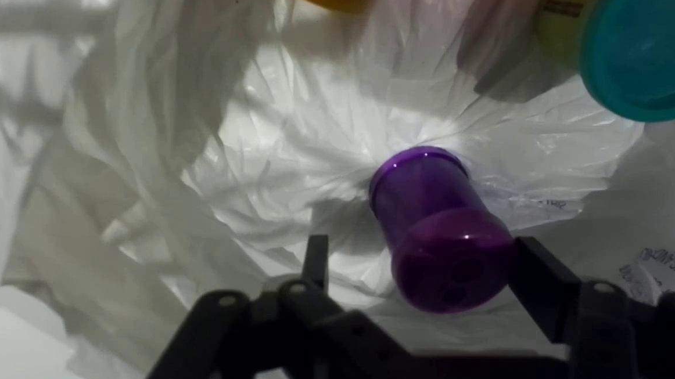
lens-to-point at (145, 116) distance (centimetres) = 17.2
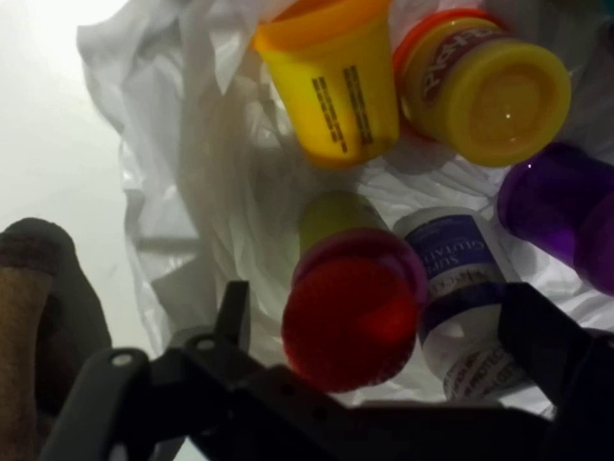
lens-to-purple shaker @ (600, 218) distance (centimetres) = 17.1
